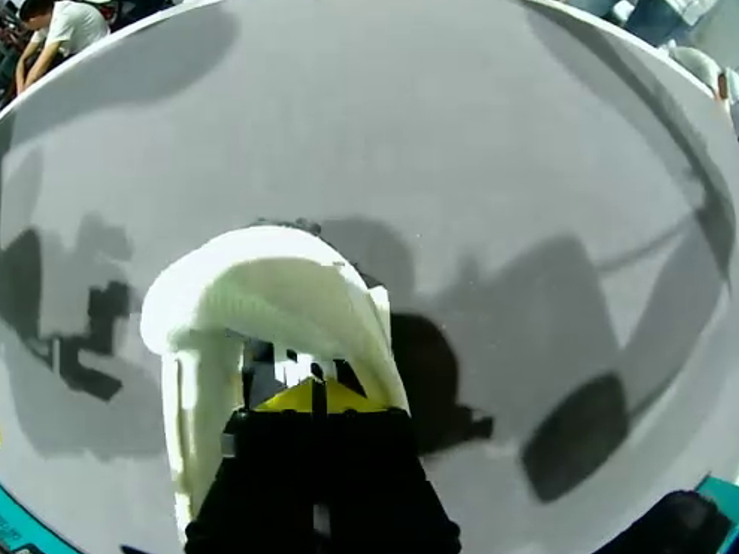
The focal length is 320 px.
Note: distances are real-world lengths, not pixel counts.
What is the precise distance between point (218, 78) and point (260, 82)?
0.130ft

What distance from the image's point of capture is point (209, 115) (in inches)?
7.29

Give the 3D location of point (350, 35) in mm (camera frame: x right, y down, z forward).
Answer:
(-10, -192, 198)

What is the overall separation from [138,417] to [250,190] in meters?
0.174

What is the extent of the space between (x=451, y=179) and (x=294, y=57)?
5.92 inches

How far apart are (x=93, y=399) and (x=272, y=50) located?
0.309 metres

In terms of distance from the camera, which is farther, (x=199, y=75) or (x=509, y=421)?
(x=199, y=75)

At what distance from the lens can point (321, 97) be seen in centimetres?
18.8

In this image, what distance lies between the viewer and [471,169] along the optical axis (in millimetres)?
184

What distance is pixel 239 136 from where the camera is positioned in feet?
0.601

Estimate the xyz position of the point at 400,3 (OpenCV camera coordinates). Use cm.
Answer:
(3.7, -24.5, 20.6)

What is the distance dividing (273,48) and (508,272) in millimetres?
237

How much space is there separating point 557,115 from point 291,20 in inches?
9.24

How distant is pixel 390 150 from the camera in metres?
0.184

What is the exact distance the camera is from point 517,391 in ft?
0.553

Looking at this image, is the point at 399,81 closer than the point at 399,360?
No

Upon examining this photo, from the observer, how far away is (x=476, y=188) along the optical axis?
0.598ft

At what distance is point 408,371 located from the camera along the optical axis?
0.168 metres

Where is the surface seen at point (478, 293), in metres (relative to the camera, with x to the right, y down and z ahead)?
(0.063, 0.010, 0.175)

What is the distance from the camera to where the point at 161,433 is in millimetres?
157
